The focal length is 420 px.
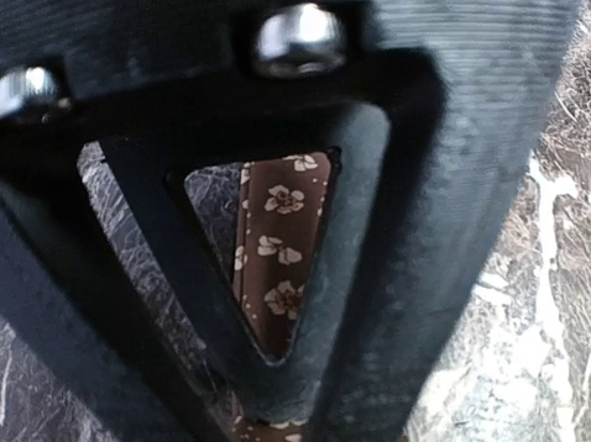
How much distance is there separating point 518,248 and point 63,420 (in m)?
0.15

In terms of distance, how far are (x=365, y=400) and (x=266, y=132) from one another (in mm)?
56

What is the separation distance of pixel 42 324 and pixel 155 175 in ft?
0.17

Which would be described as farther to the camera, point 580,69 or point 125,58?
point 580,69

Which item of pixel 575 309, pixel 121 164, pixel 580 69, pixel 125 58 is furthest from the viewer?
pixel 580 69

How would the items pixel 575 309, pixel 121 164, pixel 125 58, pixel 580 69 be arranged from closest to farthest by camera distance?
pixel 125 58
pixel 121 164
pixel 575 309
pixel 580 69

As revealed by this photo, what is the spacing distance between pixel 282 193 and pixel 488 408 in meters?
0.09

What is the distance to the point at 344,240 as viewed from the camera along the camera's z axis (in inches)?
3.28

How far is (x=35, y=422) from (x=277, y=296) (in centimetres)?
8.2

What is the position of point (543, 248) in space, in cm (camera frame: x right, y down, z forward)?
(8.1, 0.8, 12.2)

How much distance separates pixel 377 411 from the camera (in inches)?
1.61

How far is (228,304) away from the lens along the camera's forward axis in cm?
8.8

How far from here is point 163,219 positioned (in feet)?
0.28

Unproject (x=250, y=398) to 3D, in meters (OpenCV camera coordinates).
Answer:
(-0.010, 0.040, 0.090)

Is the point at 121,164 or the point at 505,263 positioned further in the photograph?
the point at 505,263

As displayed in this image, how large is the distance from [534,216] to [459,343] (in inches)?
2.14

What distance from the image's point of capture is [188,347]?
0.362ft

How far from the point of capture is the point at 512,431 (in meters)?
0.09

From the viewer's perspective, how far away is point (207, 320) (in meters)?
0.09

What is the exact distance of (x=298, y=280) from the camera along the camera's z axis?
112mm

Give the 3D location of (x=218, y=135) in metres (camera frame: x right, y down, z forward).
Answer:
(-0.015, -0.017, 0.082)

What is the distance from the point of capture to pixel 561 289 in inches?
4.52

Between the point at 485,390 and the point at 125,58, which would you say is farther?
the point at 485,390
